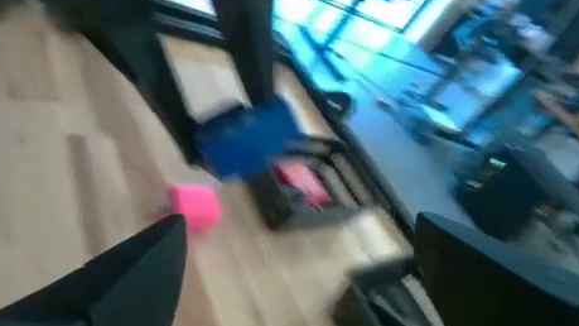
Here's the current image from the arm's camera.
Query: which one closer to camera, the point at (33, 245) or the point at (379, 73)?
Result: The point at (33, 245).
Query: Could you check which is nearer to the camera, the point at (197, 235) or the point at (199, 162)?
Result: The point at (199, 162).
Query: Of the two, the point at (122, 191) and the point at (471, 325), which is closest to the camera?
Result: The point at (471, 325).
Query: How far from the camera would you say the point at (109, 267) is? Roughly is fine.
Result: About 7 cm.
